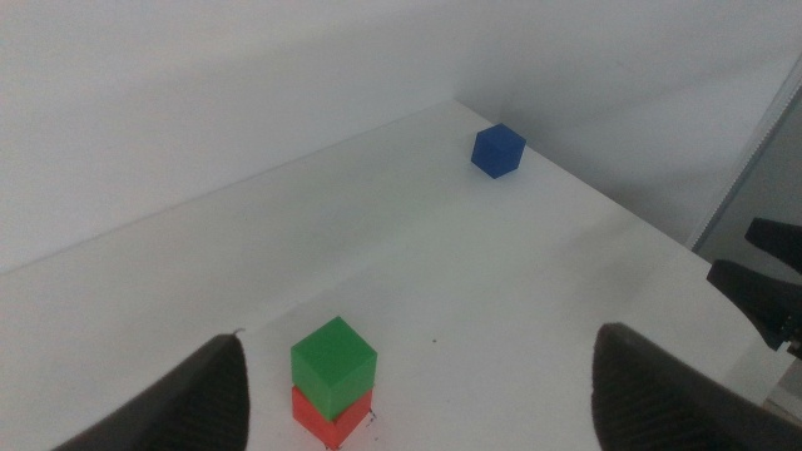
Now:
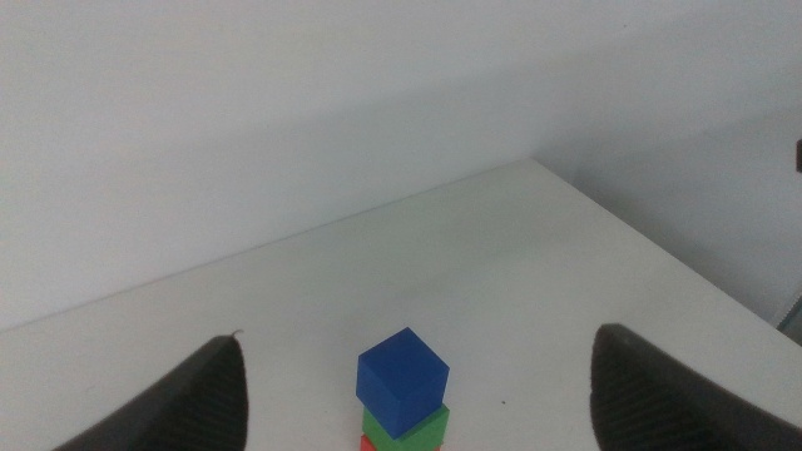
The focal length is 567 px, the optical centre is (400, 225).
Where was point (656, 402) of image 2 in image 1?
on the gripper
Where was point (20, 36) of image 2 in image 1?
out of view
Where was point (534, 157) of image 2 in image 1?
[456, 100]
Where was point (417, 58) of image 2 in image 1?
out of view
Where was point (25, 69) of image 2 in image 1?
out of view
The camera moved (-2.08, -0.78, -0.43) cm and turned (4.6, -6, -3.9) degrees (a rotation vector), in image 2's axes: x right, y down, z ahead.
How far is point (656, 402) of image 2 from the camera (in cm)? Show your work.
Same point in image 1: it moves with the camera, so can't triangulate
Estimated depth ≈ 9.4 cm
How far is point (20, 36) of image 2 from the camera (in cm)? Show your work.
Same point in image 1: out of view, so can't triangulate
Estimated depth ≈ 46.6 cm
